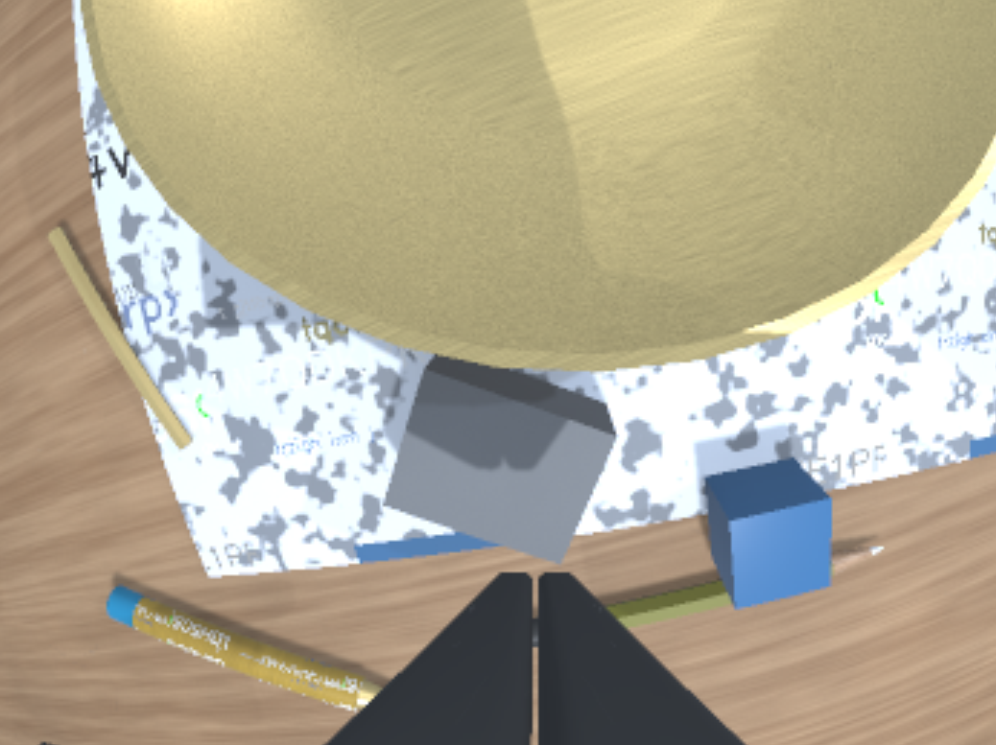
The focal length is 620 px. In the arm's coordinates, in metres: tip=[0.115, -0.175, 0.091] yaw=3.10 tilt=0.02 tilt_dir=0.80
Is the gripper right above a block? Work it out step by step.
Block: pixel (499, 455)
Spot straight below the gripper: (537, 505)
Error right in the picture ≈ -0.008 m
Error up in the picture ≈ 0.012 m
Picture right, in the arm's axes = (cos(yaw), sin(yaw)) = (cos(3.10), sin(3.10)) = (-0.999, 0.042)
Picture up, in the arm's axes = (-sin(yaw), cos(yaw)) = (-0.042, -0.999)
Move = error right × picture right + error up × picture up = -0.008 × (-0.999, 0.042) + 0.012 × (-0.042, -0.999) = (0.007, -0.012) m
Goal = tip + move = (0.115, -0.175) + (0.007, -0.012) = (0.122, -0.187) m
Distance to move = √(0.007² + (-0.012)²) = 0.014 m
Lined up (within 0.02 m)? 0.014 < 0.02, so yes
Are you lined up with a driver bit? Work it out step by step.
Driver bit: pixel (119, 340)
Spot straight below the gripper: (537, 505)
Error right in the picture ≈ -0.111 m
Error up in the picture ≈ 0.034 m
Picture right, in the arm's axes = (cos(yaw), sin(yaw)) = (cos(3.10), sin(3.10)) = (-0.999, 0.042)
Picture up, in the arm's axes = (-sin(yaw), cos(yaw)) = (-0.042, -0.999)
Move = error right × picture right + error up × picture up = -0.111 × (-0.999, 0.042) + 0.034 × (-0.042, -0.999) = (0.109, -0.039) m
Goal = tip + move = (0.115, -0.175) + (0.109, -0.039) = (0.224, -0.214) m
Distance to move = √(0.109² + (-0.039)²) = 0.116 m
Lined up (within 0.02 m)? 0.116 ≥ 0.02, so no
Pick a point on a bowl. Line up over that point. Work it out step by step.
Bowl: pixel (562, 24)
Spot straight below the gripper: (537, 505)
Error right in the picture ≈ 0.005 m
Error up in the picture ≈ 0.102 m
Picture right, in the arm's axes = (cos(yaw), sin(yaw)) = (cos(3.10), sin(3.10)) = (-0.999, 0.042)
Picture up, in the arm's axes = (-sin(yaw), cos(yaw)) = (-0.042, -0.999)
Move = error right × picture right + error up × picture up = 0.005 × (-0.999, 0.042) + 0.102 × (-0.042, -0.999) = (-0.009, -0.102) m
Goal = tip + move = (0.115, -0.175) + (-0.009, -0.102) = (0.106, -0.277) m
Distance to move = √((-0.009)² + (-0.102)²) = 0.102 m
Lined up to begin with (within 0.02 m)? 0.102 ≥ 0.02, so no
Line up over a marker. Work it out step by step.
Marker: pixel (240, 651)
Spot straight below the gripper: (537, 505)
Error right in the picture ≈ -0.090 m
Error up in the picture ≈ -0.060 m
Picture right, in the arm's axes = (cos(yaw), sin(yaw)) = (cos(3.10), sin(3.10)) = (-0.999, 0.042)
Picture up, in the arm's axes = (-sin(yaw), cos(yaw)) = (-0.042, -0.999)
Move = error right × picture right + error up × picture up = -0.090 × (-0.999, 0.042) + (-0.060) × (-0.042, -0.999) = (0.092, 0.056) m
Goal = tip + move = (0.115, -0.175) + (0.092, 0.056) = (0.207, -0.119) m
Distance to move = √(0.092² + 0.056²) = 0.108 m
Lined up to begin with (within 0.02 m)? 0.108 ≥ 0.02, so no
